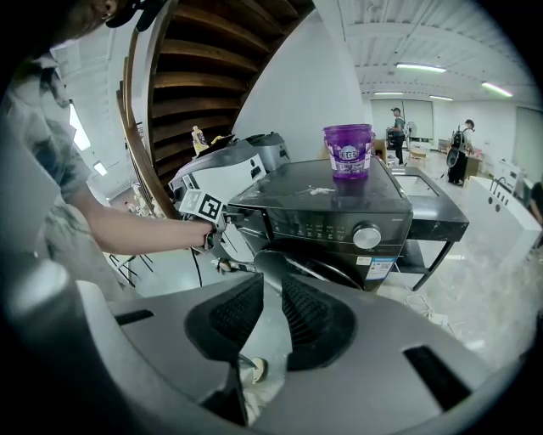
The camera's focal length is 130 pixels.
| point (159,204) or point (374,289) in front | Point (374,289) |
| the purple bucket at (348,152) or point (202,187) in front | The purple bucket at (348,152) |
| point (209,202) or point (161,266) in front | Point (209,202) |
| point (215,234) or point (338,106) in front | Point (215,234) |
